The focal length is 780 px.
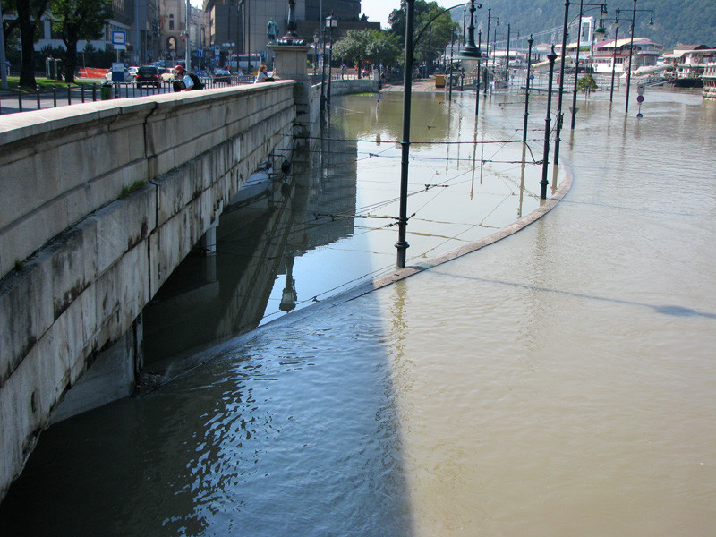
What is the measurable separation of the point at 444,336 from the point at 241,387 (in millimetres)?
2815

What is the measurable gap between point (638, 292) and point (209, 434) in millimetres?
7247

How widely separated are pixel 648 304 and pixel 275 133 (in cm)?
1494

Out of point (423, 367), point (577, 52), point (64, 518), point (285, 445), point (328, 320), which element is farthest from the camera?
point (577, 52)

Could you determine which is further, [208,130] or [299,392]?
[208,130]

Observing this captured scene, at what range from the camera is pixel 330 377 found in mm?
8812

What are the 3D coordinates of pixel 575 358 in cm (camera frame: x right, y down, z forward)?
(257, 107, 926)

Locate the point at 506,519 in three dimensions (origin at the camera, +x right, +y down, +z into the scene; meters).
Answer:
(1.16, 1.97, 6.12)

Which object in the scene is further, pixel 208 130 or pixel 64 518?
pixel 208 130

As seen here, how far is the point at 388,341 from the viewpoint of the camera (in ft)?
32.5

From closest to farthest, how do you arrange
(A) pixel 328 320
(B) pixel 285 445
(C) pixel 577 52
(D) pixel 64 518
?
(D) pixel 64 518 → (B) pixel 285 445 → (A) pixel 328 320 → (C) pixel 577 52

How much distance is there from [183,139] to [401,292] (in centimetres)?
411

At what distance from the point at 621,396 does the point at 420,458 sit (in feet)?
8.29

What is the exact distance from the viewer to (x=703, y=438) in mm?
7363

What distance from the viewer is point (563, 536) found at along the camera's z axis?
19.3 ft

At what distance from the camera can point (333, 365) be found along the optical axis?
916 cm

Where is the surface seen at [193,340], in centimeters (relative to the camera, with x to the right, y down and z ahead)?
(-235, 103, 1119)

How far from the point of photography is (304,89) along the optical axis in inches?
1328

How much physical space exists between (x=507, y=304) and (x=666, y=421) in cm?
382

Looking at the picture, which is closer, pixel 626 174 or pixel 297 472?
pixel 297 472

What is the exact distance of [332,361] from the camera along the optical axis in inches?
366

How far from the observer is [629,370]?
891 centimetres

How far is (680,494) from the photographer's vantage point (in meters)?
6.45
